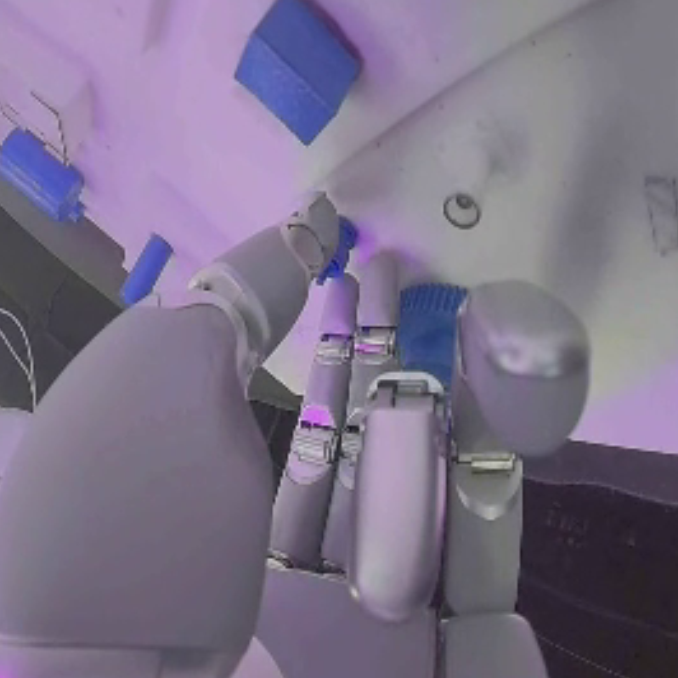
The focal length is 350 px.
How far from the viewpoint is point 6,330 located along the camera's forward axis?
82.2 centimetres

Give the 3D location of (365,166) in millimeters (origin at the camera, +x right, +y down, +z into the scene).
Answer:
(9, -42, 104)

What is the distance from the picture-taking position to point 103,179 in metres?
0.18

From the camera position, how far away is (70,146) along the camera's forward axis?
0.421ft

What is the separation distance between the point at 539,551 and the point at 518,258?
2.370ft

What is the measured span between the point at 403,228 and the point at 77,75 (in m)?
0.15

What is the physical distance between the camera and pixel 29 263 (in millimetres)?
910

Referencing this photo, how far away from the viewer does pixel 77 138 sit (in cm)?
13.2

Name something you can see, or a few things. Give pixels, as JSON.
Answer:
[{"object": "board", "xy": [656, 36]}]

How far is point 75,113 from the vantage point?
114 millimetres

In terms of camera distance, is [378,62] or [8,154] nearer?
[378,62]

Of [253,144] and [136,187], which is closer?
[253,144]

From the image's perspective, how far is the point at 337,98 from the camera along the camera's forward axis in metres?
0.07

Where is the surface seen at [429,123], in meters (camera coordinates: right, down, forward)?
(0.025, -0.044, 0.083)

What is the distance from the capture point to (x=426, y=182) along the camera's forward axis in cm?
9.8

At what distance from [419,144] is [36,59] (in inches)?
6.19

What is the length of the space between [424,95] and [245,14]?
46mm

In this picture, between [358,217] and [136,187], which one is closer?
[358,217]
